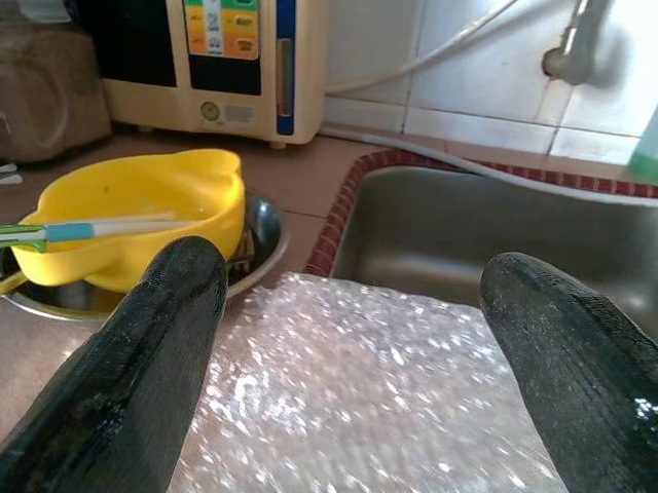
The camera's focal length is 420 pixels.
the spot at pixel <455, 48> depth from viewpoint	19.3 in.
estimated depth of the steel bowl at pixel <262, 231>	10.6 in.
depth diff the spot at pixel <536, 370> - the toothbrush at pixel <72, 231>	-3.9 in.
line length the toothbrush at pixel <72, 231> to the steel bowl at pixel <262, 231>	4.4 in.
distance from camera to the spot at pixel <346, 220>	14.5 in.
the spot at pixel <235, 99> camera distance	15.7 in.
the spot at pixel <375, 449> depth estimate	5.7 in.
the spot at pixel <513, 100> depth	20.0 in.
